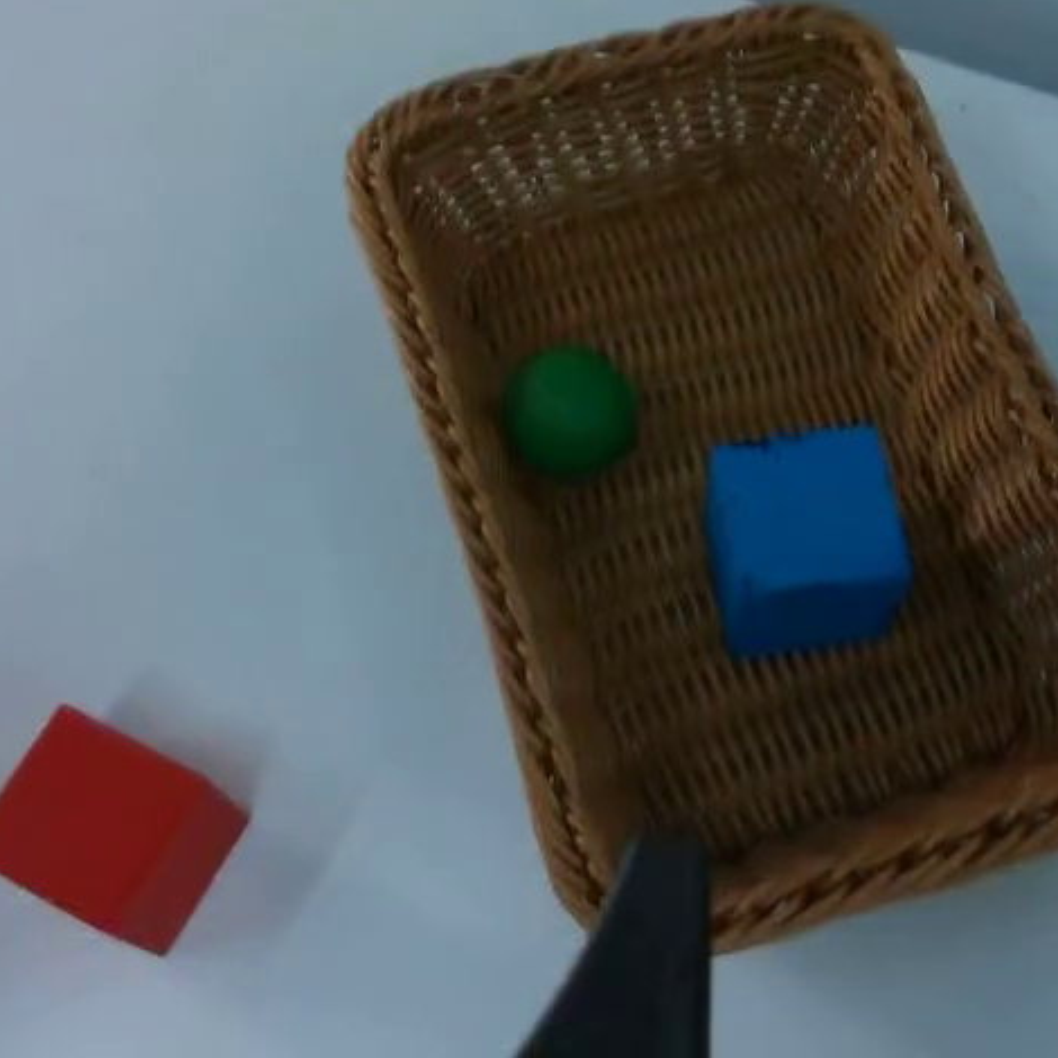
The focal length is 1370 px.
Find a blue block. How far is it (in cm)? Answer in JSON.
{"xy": [804, 516], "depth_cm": 39.1}
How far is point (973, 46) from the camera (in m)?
0.57
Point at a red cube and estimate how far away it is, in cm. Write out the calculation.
Location: (104, 827)
Edges: (12, 775), (208, 886)
Span in the image = √((208 − 12)² + (886 − 775)²) = 225 px
Actual span ≈ 6.4 cm
Distance = focal length × actual span ÷ span in the image = 1370 × 6.4 ÷ 225 = 39.0 cm
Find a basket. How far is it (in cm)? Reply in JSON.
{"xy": [714, 201], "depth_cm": 50.1}
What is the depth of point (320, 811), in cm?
42.5
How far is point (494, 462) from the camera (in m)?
0.42
